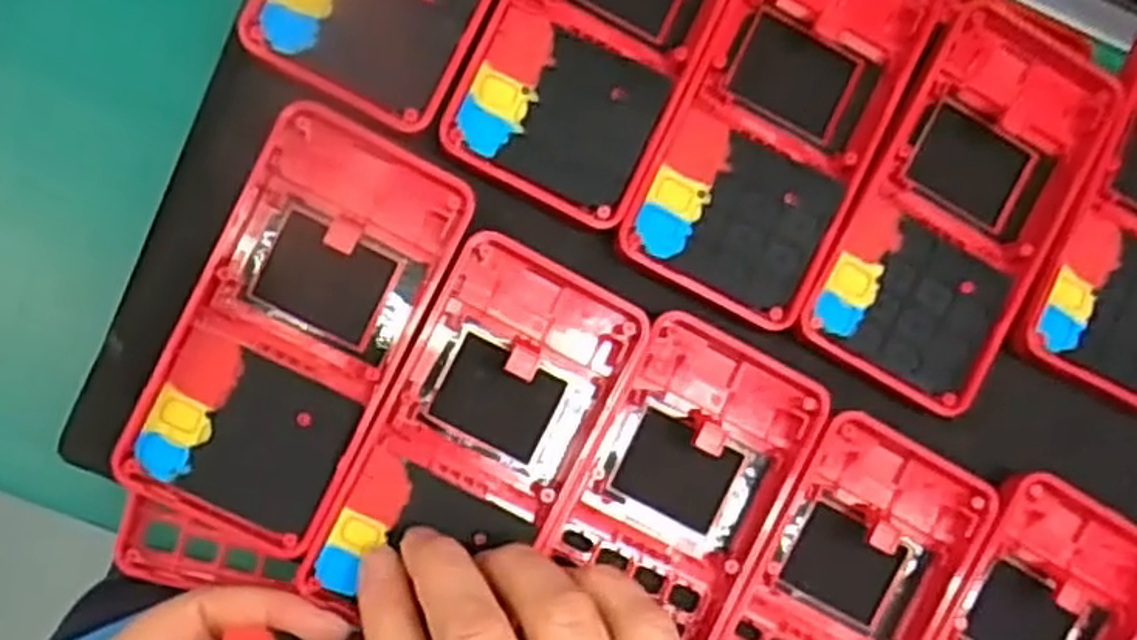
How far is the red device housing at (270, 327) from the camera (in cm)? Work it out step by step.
Edge pixels: (381, 136), (195, 516)
Physical span: about 12.4 cm
Span in the image = sqrt((381 - 195)^2 + (516 - 136)^2) = 423 px
Focal length: about 1000 px
Depth = focal length * physical span / span in the image = 1000 * 12.4 / 423 = 29.3 cm
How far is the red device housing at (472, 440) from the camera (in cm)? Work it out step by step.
Edge pixels: (533, 251), (347, 602)
Physical span: about 11.9 cm
Span in the image = sqrt((533 - 347)^2 + (602 - 251)^2) = 397 px
Depth = focal length * physical span / span in the image = 1000 * 11.9 / 397 = 30.0 cm
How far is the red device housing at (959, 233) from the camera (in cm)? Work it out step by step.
Edge pixels: (1038, 20), (867, 377)
Physical span: about 12.7 cm
Span in the image = sqrt((1038 - 867)^2 + (377 - 20)^2) = 396 px
Depth = focal length * physical span / span in the image = 1000 * 12.7 / 396 = 32.1 cm
